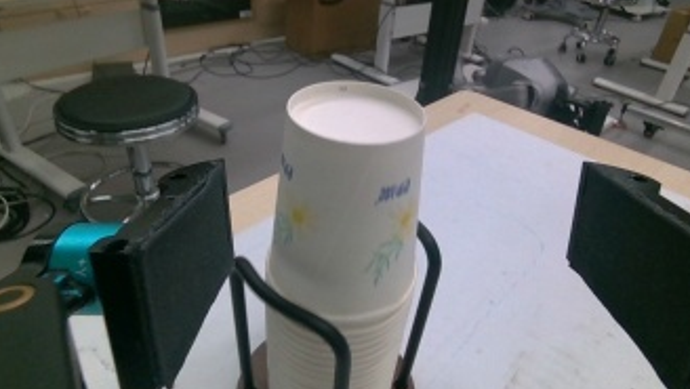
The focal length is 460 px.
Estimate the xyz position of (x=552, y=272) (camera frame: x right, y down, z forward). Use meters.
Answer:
(0.178, 0.067, 0.387)

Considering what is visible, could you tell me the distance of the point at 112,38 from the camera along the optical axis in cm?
161.8

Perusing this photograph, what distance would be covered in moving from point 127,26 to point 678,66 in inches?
99.89

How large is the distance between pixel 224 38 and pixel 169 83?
1563 mm

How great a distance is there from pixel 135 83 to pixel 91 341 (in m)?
0.99

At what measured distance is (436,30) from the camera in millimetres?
1358

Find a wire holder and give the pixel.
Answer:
(335,350)

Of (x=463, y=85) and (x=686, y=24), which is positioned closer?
(x=463, y=85)

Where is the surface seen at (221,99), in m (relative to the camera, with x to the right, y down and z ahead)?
(-0.554, -0.429, 2.063)

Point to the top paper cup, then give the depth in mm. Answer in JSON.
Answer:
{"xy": [352, 205], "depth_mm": 163}

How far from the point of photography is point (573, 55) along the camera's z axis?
2991 mm

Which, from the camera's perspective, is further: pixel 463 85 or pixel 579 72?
pixel 579 72

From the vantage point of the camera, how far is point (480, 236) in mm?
422

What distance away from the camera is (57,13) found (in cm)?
169.3

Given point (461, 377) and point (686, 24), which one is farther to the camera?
point (686, 24)

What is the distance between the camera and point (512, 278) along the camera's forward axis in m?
0.38

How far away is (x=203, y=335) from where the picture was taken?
0.32 metres

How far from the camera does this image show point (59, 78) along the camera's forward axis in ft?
6.97

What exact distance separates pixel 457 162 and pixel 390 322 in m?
0.35
